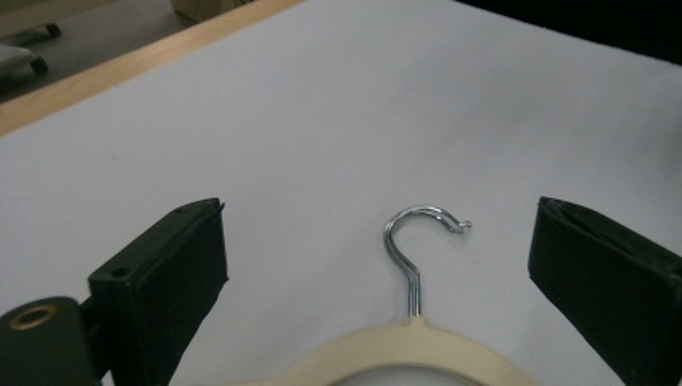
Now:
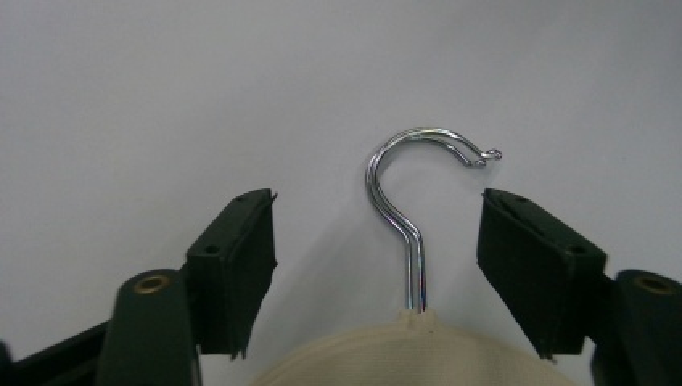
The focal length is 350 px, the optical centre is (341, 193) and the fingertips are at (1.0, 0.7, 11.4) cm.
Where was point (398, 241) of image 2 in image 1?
[404, 277]
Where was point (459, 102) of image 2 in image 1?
[445, 189]
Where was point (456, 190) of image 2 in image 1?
[444, 247]
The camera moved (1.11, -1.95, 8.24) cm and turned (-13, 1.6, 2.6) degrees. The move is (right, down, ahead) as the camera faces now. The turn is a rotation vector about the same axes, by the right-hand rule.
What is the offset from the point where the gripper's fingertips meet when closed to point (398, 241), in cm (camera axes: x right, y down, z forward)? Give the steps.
In image 1: (404, 277)
Lens distortion: small
With the camera's turn undone = (404, 277) rotated by (13, -1.6, -2.6) degrees = (394, 193)
Shift in y = 193 - 241 = -48 px
Pixels from centre = 193 - 193 = 0 px
Depth = (focal length × move down - pixels from centre × move ahead) / shift = (350 × (-1.95) - 0 × 8.24) / (-48) = (-682.5 - 0) / (-48) = -682.5 / (-48) = 14.2 cm
Right of the camera = (x - centre x) × depth / focal length = (398 - 341) × 14.2 / 350 = 2.3 cm
Down from the camera = (y - centre y) × depth / focal length = (241 - 193) × 14.2 / 350 = 1.9 cm
Offset = (right, down, depth) - fingertips = (2.3, 1.9, 14.2) - (1.0, 0.7, 11.4) = (1.3, 1.2, 2.8) cm
If I closed now, would that point be between the fingertips? no
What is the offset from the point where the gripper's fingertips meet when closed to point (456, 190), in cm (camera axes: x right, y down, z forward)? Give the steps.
In image 1: (444, 247)
Lens distortion: small
With the camera's turn undone = (444, 247) rotated by (13, -1.6, -2.6) degrees = (433, 163)
Shift in y = 163 - 190 = -27 px
Pixels from centre = 163 - 193 = -30 px
Depth = (focal length × move down - pixels from centre × move ahead) / shift = (350 × (-1.95) - (-30) × 8.24) / (-27) = (-682.5 - (-247.2)) / (-27) = -435.3 / (-27) = 16.1 cm
Right of the camera = (x - centre x) × depth / focal length = (456 - 341) × 16.1 / 350 = 5.3 cm
Down from the camera = (y - centre y) × depth / focal length = (190 - 193) × 16.1 / 350 = -0.1 cm
Offset = (right, down, depth) - fingertips = (5.3, -0.1, 16.1) - (1.0, 0.7, 11.4) = (4.3, -0.8, 4.7) cm
If I closed now, would that point be between the fingertips? no
